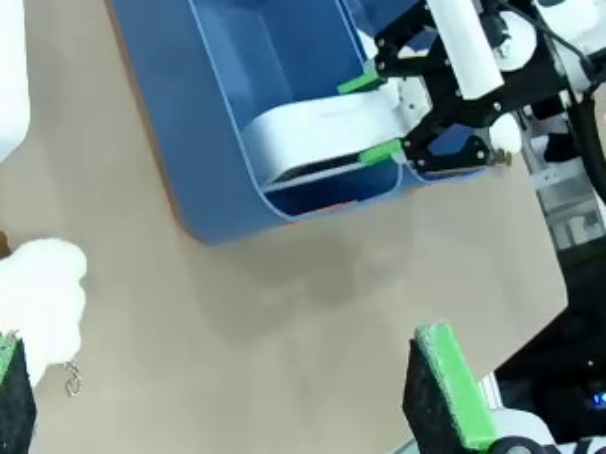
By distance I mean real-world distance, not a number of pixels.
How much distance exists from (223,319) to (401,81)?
239 mm

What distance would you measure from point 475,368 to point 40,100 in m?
0.584

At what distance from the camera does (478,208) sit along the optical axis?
0.921 metres

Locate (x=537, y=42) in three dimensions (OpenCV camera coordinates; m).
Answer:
(0.162, -0.121, 0.435)

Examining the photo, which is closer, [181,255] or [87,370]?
[87,370]

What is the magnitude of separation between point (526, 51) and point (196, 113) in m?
0.233

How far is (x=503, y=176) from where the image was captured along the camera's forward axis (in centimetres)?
101.3

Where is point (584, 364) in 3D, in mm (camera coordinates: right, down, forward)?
(867, 429, 1959)

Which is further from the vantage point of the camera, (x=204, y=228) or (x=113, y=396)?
(x=204, y=228)

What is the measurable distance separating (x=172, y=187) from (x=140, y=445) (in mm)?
193

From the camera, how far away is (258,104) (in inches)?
24.45

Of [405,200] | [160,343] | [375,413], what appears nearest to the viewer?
[160,343]

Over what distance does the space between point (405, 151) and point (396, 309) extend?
0.228m

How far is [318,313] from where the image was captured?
2.023 feet

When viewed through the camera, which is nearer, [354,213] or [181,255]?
[181,255]

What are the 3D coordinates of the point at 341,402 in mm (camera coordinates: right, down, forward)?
(37, 158, 606)

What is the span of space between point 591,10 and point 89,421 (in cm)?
42.8

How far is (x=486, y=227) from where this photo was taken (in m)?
0.924

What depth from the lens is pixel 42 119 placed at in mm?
453

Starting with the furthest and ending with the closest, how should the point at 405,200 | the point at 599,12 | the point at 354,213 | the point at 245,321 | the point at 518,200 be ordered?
the point at 518,200 > the point at 405,200 > the point at 354,213 > the point at 245,321 > the point at 599,12

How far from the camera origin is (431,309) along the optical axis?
0.758 metres

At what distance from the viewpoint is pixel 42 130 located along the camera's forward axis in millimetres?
451

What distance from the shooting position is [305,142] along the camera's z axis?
1.680ft
